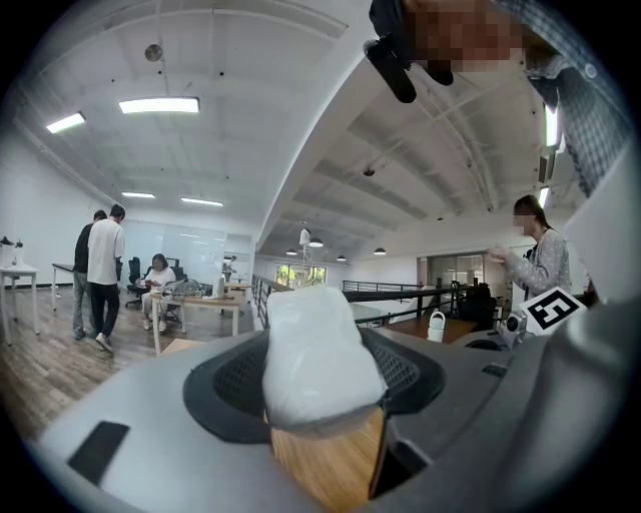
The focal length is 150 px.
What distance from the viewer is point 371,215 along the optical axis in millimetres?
5265

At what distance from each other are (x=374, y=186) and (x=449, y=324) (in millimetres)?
3625

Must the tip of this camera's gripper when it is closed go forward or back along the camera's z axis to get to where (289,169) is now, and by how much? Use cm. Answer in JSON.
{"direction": "forward", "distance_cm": 128.5}

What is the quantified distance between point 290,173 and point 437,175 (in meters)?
3.438

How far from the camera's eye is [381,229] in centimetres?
599.8

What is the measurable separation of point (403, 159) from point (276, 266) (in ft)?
17.905

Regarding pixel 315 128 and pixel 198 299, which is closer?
pixel 315 128

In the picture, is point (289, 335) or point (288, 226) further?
point (288, 226)

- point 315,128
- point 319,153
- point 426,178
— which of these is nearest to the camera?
point 315,128

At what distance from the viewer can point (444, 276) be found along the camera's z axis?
185.87 inches

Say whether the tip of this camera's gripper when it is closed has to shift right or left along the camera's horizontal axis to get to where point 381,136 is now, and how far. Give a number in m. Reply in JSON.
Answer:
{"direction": "right", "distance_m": 1.077}

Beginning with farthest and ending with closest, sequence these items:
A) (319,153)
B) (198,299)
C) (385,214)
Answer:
(385,214) > (198,299) > (319,153)

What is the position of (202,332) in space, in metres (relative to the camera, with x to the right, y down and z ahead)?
(-2.032, 1.305, 2.109)

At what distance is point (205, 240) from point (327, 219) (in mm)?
4281

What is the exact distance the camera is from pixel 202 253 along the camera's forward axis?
13.613 feet

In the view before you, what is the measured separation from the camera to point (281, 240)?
6.248m

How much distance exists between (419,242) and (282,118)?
554.1 centimetres

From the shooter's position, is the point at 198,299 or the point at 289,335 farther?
the point at 198,299

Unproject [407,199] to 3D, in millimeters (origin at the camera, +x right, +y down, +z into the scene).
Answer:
(2631, -1731, 4012)

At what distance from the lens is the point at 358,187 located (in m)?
3.559

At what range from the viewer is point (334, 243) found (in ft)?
22.377

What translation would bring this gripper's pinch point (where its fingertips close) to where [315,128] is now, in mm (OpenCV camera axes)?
(-31, -985, 791)

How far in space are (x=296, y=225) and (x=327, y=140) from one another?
5.060 meters

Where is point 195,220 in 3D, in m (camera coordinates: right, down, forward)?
(-3.997, -1.191, 4.054)

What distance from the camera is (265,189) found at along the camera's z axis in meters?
4.206

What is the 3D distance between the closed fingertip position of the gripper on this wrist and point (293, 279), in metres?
5.628

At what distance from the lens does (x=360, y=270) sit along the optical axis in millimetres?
6385
